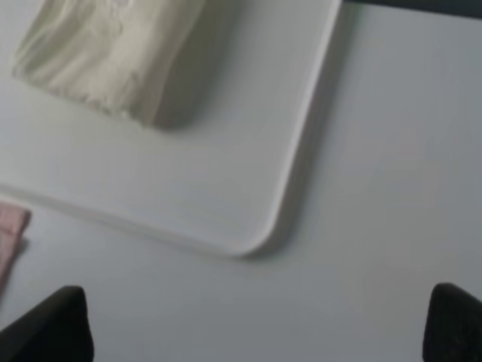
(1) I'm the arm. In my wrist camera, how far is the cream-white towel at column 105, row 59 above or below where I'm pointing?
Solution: up 0.9 in
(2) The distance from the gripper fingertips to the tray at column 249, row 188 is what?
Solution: 9.2 in
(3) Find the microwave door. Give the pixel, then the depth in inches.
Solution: can't see any microwave door
